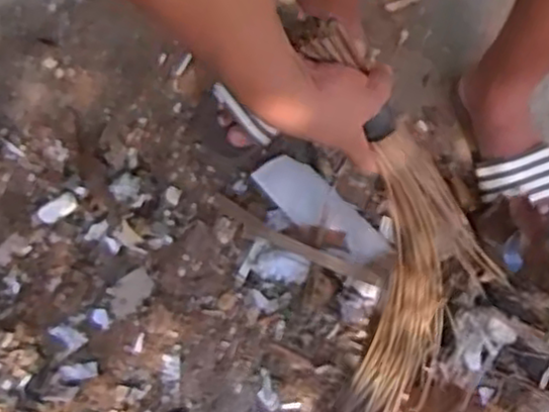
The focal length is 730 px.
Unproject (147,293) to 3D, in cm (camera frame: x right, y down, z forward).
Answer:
(-16.9, 11.7, 98.3)

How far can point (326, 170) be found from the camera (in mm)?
992

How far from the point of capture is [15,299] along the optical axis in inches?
40.08

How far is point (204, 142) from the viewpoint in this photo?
102.5 centimetres

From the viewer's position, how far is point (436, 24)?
1038 mm

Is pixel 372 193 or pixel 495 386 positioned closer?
pixel 495 386

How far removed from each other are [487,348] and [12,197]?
688 millimetres

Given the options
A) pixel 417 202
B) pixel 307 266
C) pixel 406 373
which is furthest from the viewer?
pixel 307 266

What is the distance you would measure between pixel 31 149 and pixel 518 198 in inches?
26.83

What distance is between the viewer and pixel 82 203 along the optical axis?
102.3cm

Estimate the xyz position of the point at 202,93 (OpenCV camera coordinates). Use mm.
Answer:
(-101, -160, 1040)

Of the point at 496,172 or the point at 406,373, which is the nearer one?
the point at 406,373

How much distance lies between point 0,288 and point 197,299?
0.279 meters

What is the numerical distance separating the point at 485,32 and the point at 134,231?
1.856 feet

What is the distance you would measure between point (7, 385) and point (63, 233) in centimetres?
21.2

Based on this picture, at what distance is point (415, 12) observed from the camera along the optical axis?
1.048 metres

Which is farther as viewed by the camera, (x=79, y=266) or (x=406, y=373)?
(x=79, y=266)

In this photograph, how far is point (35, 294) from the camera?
1014mm

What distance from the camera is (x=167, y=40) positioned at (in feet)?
3.508

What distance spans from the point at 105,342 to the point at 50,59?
1.395ft

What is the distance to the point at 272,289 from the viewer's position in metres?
0.959

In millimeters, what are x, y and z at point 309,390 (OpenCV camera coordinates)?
(46, 238, 934)

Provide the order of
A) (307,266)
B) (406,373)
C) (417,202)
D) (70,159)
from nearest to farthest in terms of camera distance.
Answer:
(417,202) < (406,373) < (307,266) < (70,159)
